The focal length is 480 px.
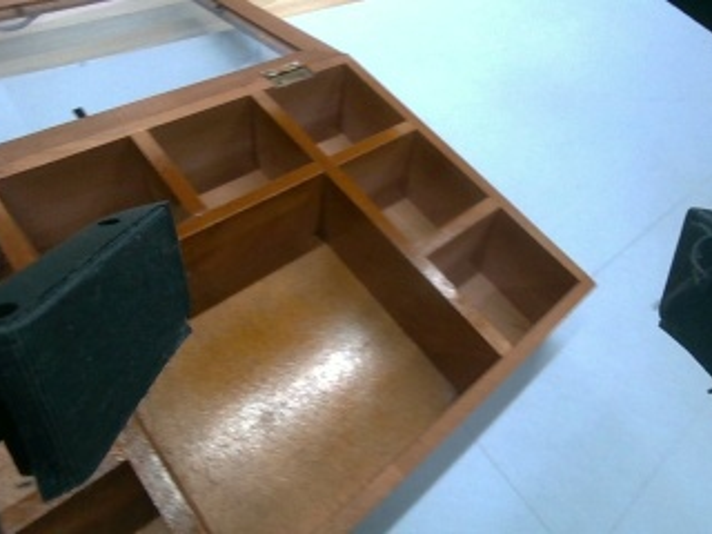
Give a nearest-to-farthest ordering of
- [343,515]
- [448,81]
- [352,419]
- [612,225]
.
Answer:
1. [343,515]
2. [352,419]
3. [612,225]
4. [448,81]

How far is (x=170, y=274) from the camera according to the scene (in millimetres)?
86

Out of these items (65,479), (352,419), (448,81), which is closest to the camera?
(65,479)

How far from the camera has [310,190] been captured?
236mm

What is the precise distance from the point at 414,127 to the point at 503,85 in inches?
6.67

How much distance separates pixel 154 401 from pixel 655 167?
0.38m

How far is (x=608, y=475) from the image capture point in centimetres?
22.3

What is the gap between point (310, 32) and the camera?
381mm

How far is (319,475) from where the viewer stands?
0.20 metres

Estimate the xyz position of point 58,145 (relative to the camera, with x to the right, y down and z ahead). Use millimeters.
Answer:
(-129, -53, 220)

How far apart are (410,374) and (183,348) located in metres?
0.11

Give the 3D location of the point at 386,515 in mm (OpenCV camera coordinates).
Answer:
(13, 104, 200)

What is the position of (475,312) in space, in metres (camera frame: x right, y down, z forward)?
(0.051, 0.019, 0.202)

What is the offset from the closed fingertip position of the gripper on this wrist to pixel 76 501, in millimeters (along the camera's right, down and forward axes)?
(-96, 75, 43)

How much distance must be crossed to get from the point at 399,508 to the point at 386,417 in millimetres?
38

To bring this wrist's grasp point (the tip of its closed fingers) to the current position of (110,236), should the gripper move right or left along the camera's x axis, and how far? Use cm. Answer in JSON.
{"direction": "left", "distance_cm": 4.9}

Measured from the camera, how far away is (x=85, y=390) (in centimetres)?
6.7

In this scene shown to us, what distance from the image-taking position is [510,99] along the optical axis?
377mm

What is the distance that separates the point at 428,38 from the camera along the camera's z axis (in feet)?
1.32

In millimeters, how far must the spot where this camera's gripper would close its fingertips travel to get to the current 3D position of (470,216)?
134

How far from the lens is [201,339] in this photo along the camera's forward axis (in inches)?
9.00

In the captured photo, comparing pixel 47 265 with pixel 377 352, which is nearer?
pixel 47 265

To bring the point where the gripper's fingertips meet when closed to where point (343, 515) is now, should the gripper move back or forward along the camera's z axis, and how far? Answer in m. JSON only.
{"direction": "forward", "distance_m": 0.046}

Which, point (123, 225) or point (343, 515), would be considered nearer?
point (123, 225)

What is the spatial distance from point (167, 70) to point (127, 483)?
0.869 feet

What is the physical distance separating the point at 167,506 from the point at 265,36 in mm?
272

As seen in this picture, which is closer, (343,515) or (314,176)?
(343,515)
